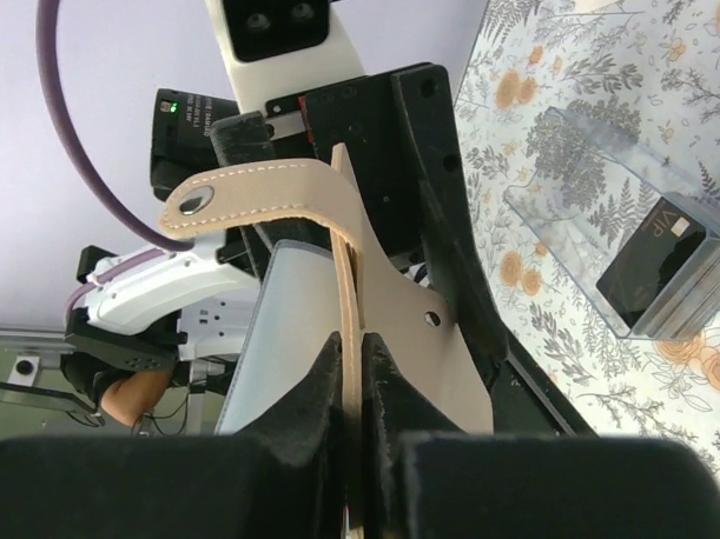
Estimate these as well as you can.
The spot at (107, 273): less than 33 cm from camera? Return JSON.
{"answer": false}
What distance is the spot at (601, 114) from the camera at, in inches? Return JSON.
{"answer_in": 18.5}
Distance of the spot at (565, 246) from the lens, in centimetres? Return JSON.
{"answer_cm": 49.6}
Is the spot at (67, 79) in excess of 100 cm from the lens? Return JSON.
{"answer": false}
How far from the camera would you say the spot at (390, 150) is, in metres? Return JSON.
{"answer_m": 0.208}
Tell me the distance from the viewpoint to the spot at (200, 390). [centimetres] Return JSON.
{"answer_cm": 95.2}
